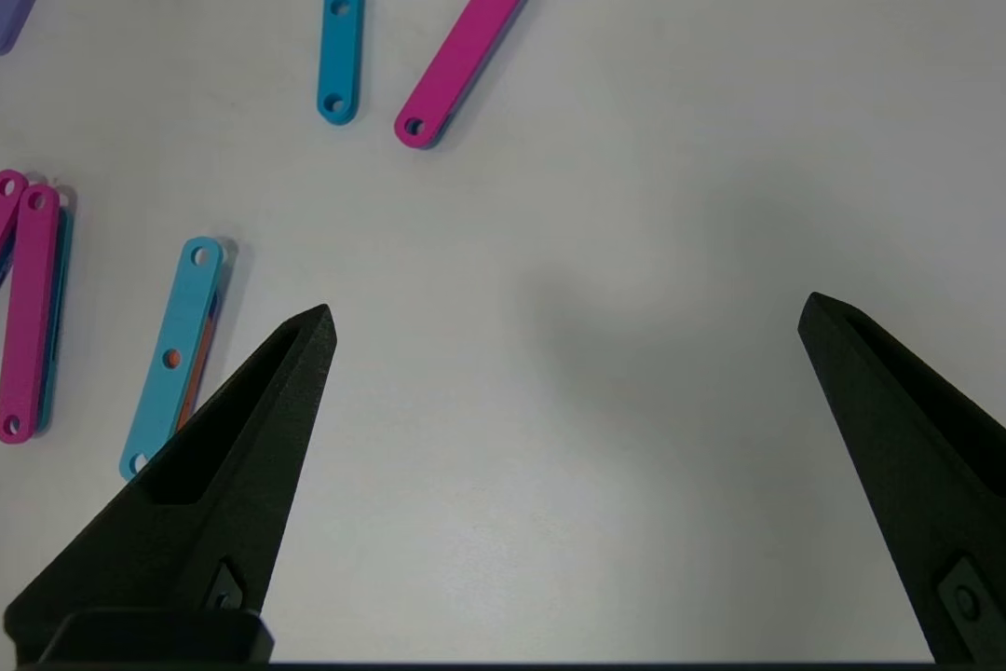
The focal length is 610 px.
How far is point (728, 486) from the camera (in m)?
0.252
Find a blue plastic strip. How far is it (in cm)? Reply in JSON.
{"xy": [336, 108], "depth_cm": 29.8}
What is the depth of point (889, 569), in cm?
23.9
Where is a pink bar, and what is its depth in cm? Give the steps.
Position in the image: (18, 406)
Edge pixels: (14, 442), (42, 186)
Apparent size = sqrt((42 - 14)^2 + (442 - 186)^2) = 258 px
Actual size ≈ 12.9 cm
Depth = focal length * actual size / apparent size = 610 * 12.9 / 258 = 30.5 cm
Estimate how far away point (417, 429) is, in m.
0.273
